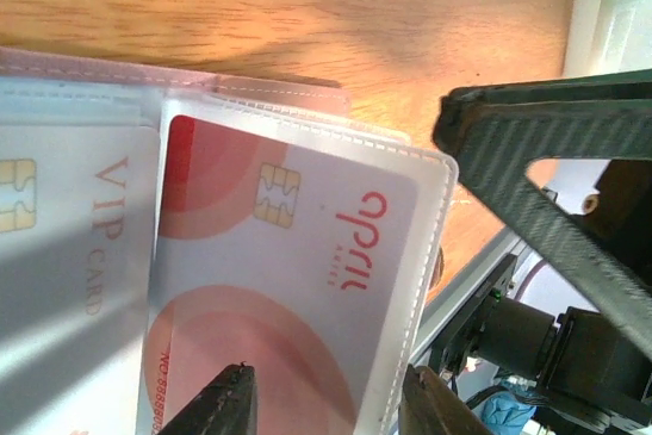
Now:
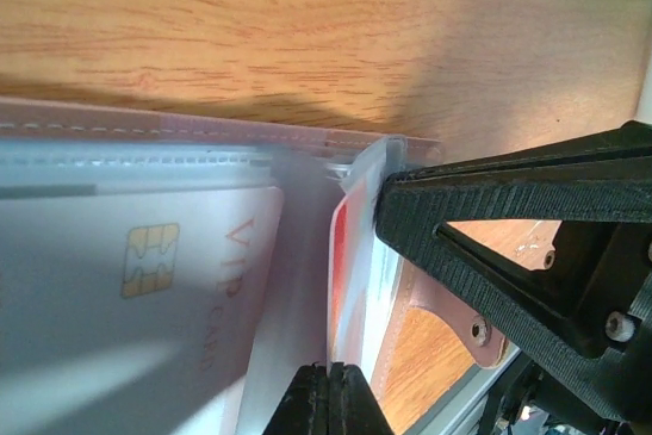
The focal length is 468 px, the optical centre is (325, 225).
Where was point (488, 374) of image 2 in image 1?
[431, 327]
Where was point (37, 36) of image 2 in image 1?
out of view
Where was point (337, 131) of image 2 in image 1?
[224, 76]
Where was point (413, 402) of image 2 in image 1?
hidden
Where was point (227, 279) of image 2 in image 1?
[104, 220]
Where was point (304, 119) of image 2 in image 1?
[184, 62]
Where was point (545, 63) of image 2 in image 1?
[457, 15]
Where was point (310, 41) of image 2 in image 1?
out of view
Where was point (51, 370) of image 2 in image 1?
out of view
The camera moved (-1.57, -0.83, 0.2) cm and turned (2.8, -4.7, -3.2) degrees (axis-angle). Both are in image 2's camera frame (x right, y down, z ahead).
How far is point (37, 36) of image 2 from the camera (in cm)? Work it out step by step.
Same point in image 1: out of view, so can't triangulate
Depth by eye ~ 6.0 cm
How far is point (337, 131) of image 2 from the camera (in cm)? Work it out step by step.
Same point in image 1: (224, 76)
Lens distortion: small
Without the rotation = (224, 76) rotated by (-2.8, 4.7, 3.2) degrees = (272, 98)
Shift in x = 272 - 337 = -65 px
Pixels from centre = 272 - 325 = -53 px
Depth = (focal length * move right - pixels from centre * move ahead) / shift = (468 * (-1.57) - (-53) * 0.2) / (-65) = (-734.76 - (-10.6)) / (-65) = -724.16 / (-65) = 11.1 cm
